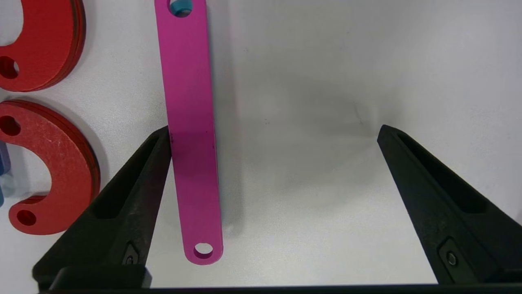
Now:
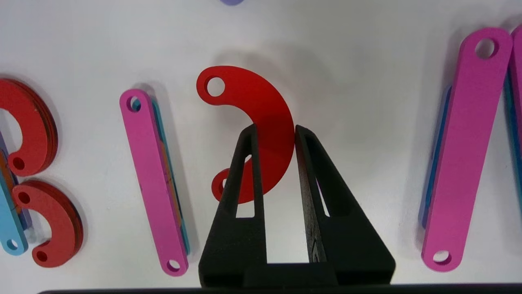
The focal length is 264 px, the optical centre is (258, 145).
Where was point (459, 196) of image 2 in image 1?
out of view
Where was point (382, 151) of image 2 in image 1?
out of view
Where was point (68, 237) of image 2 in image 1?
[81, 193]
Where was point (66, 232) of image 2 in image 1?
[78, 185]
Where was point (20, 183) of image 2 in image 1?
[2, 101]
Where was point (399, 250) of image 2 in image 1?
hidden
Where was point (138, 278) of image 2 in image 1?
[173, 255]
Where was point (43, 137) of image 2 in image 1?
[65, 31]
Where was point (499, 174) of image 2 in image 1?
out of view
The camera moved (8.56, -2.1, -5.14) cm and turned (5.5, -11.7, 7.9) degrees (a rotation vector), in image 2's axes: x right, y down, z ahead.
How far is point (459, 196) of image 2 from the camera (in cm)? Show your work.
Same point in image 1: out of view, so can't triangulate
Depth ≈ 13.8 cm
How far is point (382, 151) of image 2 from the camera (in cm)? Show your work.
Same point in image 1: out of view, so can't triangulate
Depth ≈ 15.0 cm
